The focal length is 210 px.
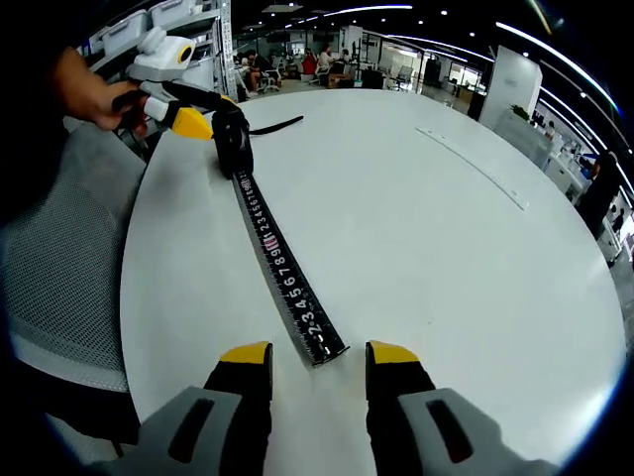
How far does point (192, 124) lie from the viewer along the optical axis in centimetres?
14.8

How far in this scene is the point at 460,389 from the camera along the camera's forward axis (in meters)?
0.11

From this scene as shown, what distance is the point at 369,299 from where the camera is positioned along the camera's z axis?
156 mm

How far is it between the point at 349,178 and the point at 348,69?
15.724 feet

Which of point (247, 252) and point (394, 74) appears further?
point (394, 74)

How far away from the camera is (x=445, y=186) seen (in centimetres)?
25.4

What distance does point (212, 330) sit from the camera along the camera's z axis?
0.14 metres

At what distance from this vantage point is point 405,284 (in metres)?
0.16

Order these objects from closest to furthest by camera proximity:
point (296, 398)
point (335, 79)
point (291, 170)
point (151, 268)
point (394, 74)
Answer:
point (296, 398) < point (151, 268) < point (291, 170) < point (335, 79) < point (394, 74)

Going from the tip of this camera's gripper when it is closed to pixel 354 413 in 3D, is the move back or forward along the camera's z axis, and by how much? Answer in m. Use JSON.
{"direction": "back", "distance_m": 0.021}

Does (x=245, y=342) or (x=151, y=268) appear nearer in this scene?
(x=245, y=342)

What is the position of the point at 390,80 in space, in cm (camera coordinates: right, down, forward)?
(170.5, -401.2, 373.0)

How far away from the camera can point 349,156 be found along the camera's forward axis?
0.29 m

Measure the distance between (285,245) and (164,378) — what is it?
0.15m

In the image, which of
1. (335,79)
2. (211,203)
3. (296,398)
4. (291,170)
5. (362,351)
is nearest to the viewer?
(296,398)

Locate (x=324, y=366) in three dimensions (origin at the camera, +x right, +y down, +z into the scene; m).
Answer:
(0.002, 0.082, 0.125)

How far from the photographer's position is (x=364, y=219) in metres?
0.21

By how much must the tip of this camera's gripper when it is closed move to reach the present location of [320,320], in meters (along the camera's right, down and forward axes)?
(-0.004, -0.013, 0.005)

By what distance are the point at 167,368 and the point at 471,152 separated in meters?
0.61

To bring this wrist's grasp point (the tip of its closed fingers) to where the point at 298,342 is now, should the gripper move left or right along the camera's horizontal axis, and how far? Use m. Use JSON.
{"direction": "left", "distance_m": 0.019}

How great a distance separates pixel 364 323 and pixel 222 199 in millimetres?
202

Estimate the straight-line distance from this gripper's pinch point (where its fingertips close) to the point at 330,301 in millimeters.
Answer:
35

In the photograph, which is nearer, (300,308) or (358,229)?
(300,308)

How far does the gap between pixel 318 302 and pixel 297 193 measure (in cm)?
13.4

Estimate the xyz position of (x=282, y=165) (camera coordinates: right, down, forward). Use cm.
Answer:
(-5.2, -10.9, 26.7)

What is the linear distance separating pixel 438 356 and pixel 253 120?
1.696 feet

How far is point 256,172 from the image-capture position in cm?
25.7
